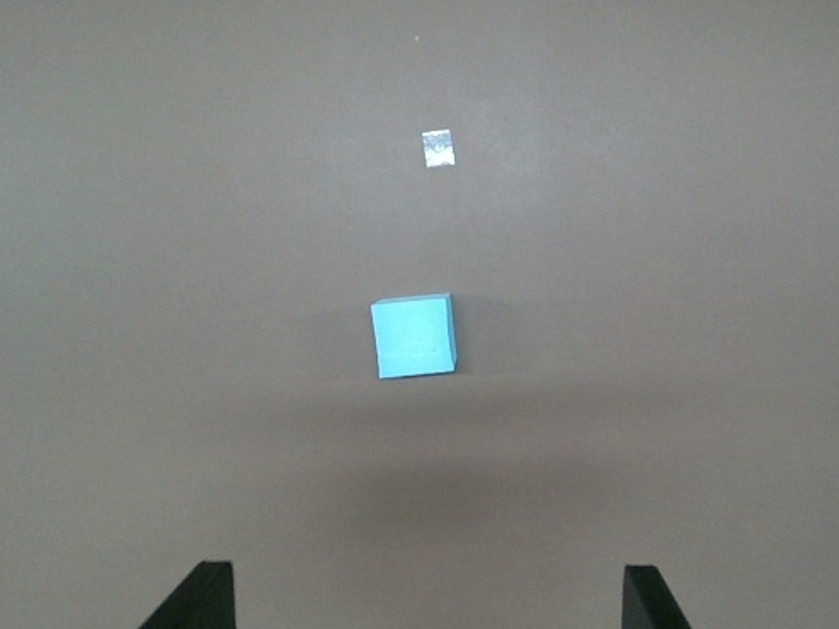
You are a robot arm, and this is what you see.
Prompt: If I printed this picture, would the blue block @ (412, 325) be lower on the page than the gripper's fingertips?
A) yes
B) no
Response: B

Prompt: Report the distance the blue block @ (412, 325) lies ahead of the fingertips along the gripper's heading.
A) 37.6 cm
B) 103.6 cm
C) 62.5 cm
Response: A

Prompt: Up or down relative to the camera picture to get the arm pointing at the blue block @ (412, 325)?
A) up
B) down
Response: A

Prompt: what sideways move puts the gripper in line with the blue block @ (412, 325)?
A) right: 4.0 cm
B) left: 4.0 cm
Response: B

